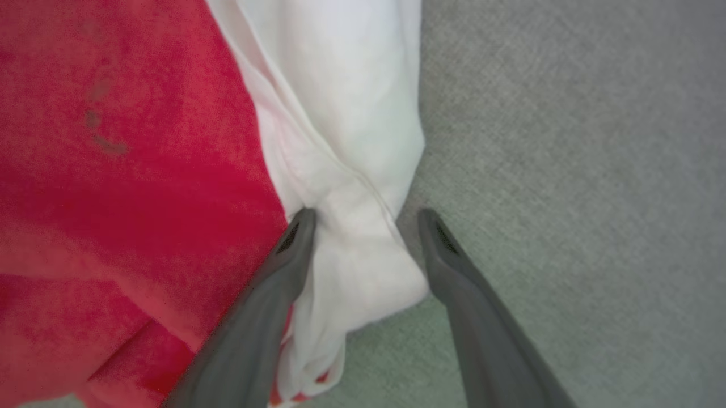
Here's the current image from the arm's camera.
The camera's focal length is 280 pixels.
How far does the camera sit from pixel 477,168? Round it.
10cm.
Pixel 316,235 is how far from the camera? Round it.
10cm.
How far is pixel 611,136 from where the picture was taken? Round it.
10cm.
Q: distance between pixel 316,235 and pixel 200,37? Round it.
7cm.
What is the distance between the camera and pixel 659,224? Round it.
11cm.
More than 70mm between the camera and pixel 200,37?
Yes.
